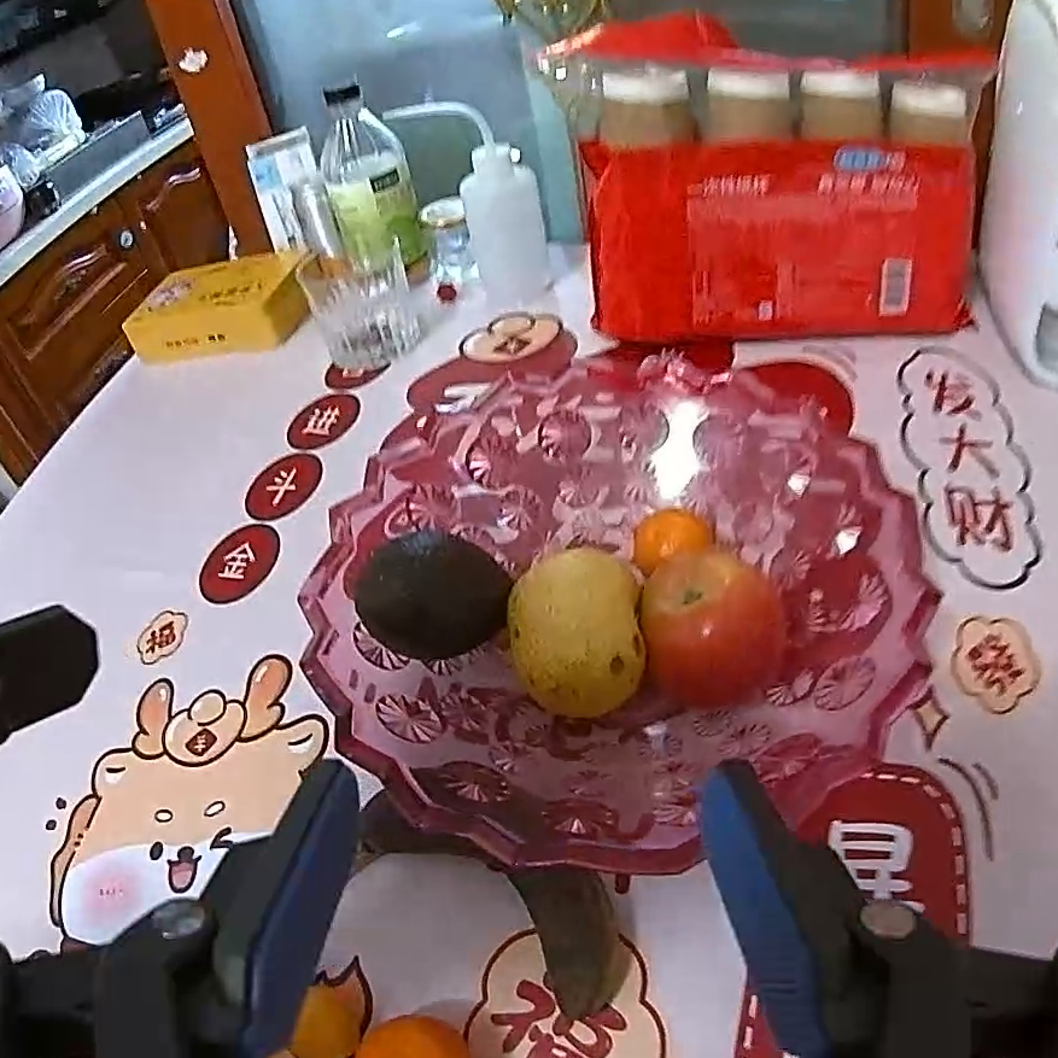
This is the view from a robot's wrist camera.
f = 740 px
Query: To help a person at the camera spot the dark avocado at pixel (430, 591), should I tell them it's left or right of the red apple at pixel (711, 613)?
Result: left
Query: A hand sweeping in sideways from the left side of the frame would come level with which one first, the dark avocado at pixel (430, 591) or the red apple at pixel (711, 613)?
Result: the dark avocado
